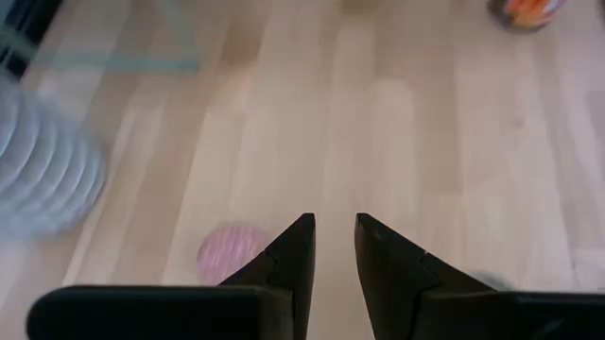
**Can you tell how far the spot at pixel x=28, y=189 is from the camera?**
Around 23.8 cm.

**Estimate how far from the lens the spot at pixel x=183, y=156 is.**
Around 32.6 cm.

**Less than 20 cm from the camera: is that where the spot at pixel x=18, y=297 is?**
No.

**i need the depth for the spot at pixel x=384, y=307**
Around 7.6 cm.

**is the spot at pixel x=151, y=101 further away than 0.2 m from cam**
Yes.

